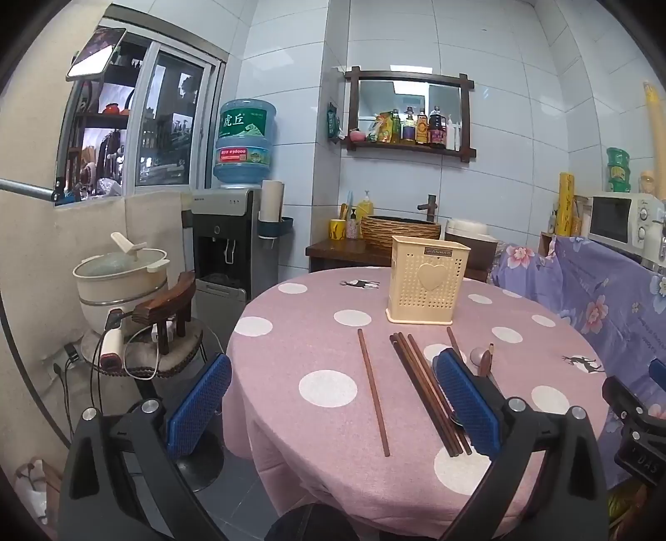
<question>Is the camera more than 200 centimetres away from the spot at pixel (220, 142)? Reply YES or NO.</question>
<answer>NO.</answer>
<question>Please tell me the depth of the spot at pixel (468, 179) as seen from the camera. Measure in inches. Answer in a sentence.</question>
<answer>The camera is separated from the spot at pixel (468, 179) by 48.8 inches.</answer>
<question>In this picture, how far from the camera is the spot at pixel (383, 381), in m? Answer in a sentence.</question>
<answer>Relative to the camera, the spot at pixel (383, 381) sits at a depth of 0.309 metres.</answer>
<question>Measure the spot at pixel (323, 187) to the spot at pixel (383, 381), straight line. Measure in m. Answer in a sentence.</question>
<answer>A string stretched from the spot at pixel (323, 187) to the spot at pixel (383, 381) would measure 1.102 metres.</answer>
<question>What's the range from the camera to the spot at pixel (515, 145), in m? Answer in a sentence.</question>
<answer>The distance between the lens and the spot at pixel (515, 145) is 1.073 metres.</answer>
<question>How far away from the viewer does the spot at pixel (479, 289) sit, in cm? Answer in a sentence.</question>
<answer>From where the picture was taken, the spot at pixel (479, 289) is about 69.2 centimetres away.</answer>
